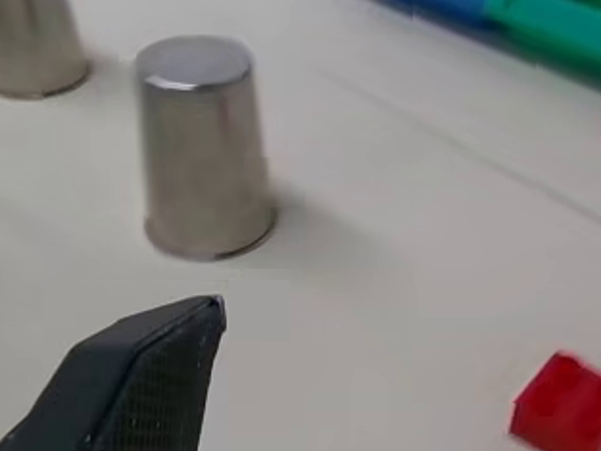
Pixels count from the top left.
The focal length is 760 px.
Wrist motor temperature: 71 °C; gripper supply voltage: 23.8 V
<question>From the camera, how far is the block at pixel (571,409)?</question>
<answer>9.5 inches</answer>
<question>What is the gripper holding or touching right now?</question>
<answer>Nothing</answer>
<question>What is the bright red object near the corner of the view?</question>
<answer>A red toy block or cube</answer>
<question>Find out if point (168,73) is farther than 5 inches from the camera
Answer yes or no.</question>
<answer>yes</answer>
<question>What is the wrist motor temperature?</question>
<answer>71 °C</answer>
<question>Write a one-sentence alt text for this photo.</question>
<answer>A dark gripper finger reaches over a white surface with metal cups and a few colourful objects.</answer>
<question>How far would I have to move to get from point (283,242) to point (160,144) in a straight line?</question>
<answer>2.6 inches</answer>
